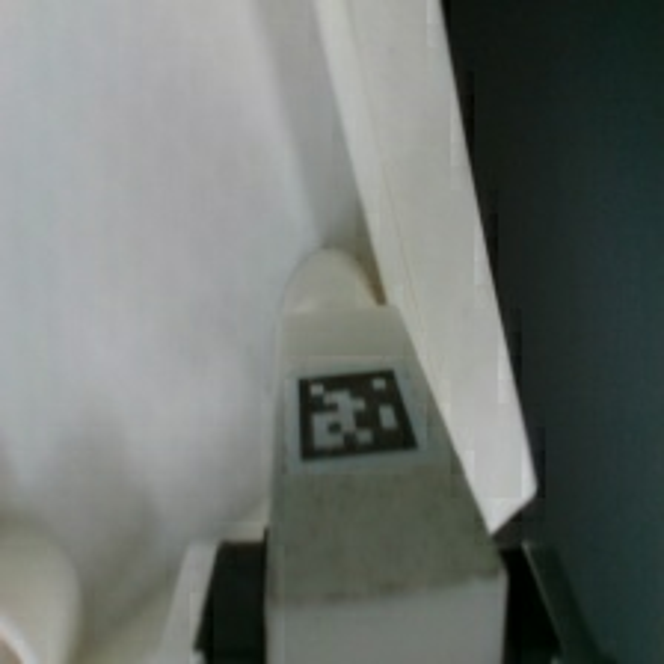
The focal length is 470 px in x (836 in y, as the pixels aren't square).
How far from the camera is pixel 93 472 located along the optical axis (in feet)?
0.520

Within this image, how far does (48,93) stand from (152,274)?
0.133 feet

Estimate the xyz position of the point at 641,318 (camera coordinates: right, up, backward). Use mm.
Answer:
(108, 2, -167)

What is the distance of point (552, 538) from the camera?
0.590 ft

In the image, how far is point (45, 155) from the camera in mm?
140

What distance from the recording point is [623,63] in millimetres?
151

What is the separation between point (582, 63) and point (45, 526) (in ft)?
0.646

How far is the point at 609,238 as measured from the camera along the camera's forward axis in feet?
0.527

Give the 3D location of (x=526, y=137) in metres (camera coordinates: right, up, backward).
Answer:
(0.061, 0.034, -0.152)

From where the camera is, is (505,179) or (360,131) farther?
(505,179)

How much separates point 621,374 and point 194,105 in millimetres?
156

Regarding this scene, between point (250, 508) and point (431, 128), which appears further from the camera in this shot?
point (250, 508)

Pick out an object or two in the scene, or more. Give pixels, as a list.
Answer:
- leg (363, 446)

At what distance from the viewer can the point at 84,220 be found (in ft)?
0.473

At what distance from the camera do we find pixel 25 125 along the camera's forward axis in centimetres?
13.8

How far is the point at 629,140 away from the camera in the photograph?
0.509ft

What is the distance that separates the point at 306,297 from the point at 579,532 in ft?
0.396

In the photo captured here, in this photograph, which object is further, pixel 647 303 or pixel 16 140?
pixel 647 303
